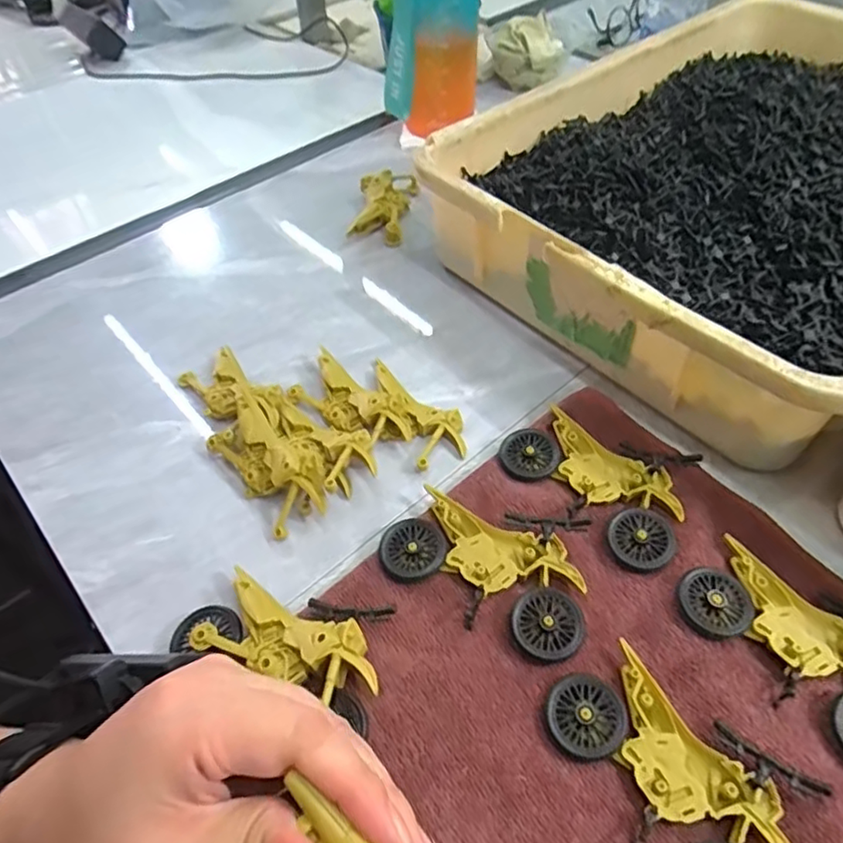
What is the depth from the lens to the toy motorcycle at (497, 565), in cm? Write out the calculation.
Opposite edges: (427, 484), (468, 628)
True size parallel to the image plane ~ 8.4 cm
Apparent size = sqrt((468 - 427)**2 + (628 - 484)**2) = 150 px
Focal length ~ 610 px
Depth = focal length * true size / apparent size = 610 * 8.4 / 150 = 34.2 cm
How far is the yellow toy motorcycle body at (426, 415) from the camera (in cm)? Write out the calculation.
Opposite edges: (375, 360), (427, 467)
True size parallel to the image plane ~ 8.3 cm
Apparent size = sqrt((427 - 375)**2 + (467 - 360)**2) = 119 px
Depth = focal length * true size / apparent size = 610 * 8.3 / 119 = 42.5 cm
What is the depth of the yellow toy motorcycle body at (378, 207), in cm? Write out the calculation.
Opposite edges: (408, 174), (389, 246)
True size parallel to the image plane ~ 7.0 cm
Apparent size = sqrt((408 - 389)**2 + (246 - 174)**2) = 74 px
Depth = focal length * true size / apparent size = 610 * 7.0 / 74 = 57.7 cm
